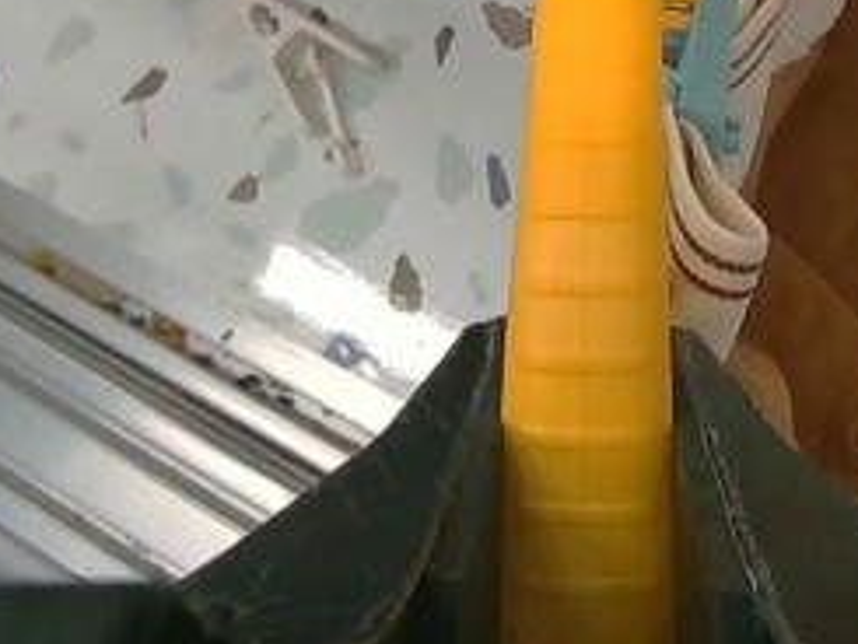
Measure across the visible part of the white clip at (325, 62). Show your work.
True size ~ 3.1 cm
Edges: (284, 92), (362, 37)
Apparent size = sqrt((362 - 284)**2 + (92 - 37)**2) = 95 px
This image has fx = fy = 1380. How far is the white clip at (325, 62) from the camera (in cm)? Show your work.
Distance from the camera = focal length * true size / apparent size = 1380 * 3.1 / 95 = 45.0 cm
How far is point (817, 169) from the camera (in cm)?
38.5
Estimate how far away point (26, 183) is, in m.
0.460
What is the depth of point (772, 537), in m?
0.087
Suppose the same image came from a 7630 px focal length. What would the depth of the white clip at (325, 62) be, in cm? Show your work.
Distance from the camera = focal length * true size / apparent size = 7630 * 3.1 / 95 = 249.0 cm
